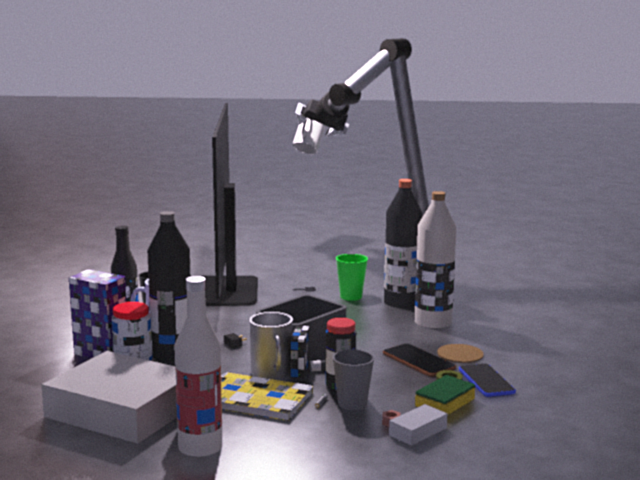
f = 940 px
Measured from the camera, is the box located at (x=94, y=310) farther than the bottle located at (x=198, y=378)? yep
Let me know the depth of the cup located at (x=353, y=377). about 1.72m
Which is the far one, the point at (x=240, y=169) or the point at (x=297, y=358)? the point at (x=240, y=169)
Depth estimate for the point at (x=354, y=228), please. about 3.04m
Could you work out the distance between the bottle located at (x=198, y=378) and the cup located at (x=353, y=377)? about 0.32m
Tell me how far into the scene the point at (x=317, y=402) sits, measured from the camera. about 1.76m
